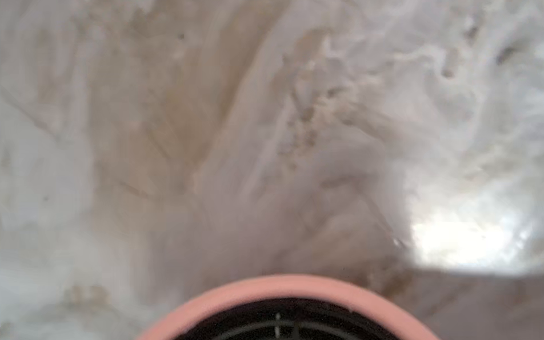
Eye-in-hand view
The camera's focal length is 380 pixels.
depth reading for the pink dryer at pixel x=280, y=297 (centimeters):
8.2
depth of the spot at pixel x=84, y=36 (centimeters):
7.6
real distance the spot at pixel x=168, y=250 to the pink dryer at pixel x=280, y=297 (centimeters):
3.3
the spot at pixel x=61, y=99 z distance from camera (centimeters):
8.2
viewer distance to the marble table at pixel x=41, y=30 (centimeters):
7.6
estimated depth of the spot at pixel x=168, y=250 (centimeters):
10.0
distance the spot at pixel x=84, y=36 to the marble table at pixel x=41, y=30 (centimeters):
0.8
